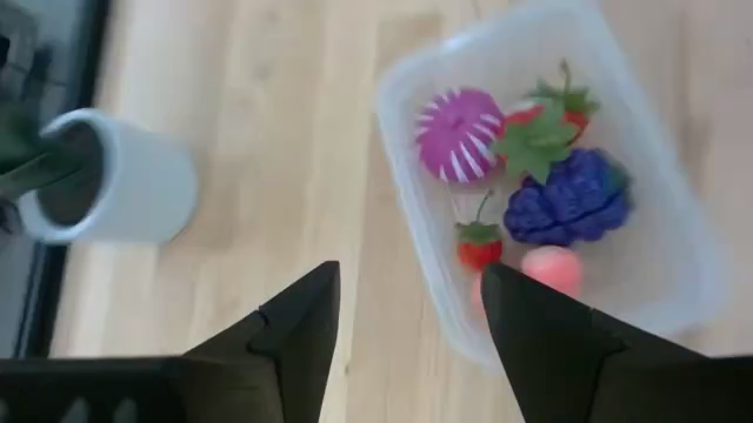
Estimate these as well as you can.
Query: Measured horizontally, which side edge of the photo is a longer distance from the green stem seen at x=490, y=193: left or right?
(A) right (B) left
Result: B
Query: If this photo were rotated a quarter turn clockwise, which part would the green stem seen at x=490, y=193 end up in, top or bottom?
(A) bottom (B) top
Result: A
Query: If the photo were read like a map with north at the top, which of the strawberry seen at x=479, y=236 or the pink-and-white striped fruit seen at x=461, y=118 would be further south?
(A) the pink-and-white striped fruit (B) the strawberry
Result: B
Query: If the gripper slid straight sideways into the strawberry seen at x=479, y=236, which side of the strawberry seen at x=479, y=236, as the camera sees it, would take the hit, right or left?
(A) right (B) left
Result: B
